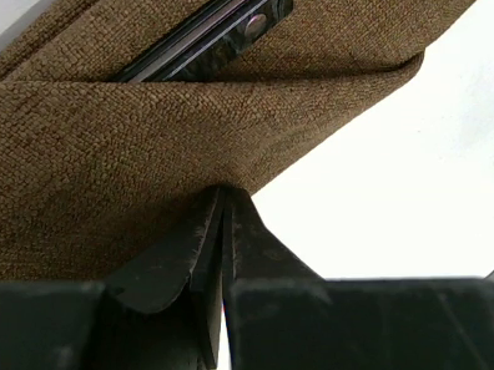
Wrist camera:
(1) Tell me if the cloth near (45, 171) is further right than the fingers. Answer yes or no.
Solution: no
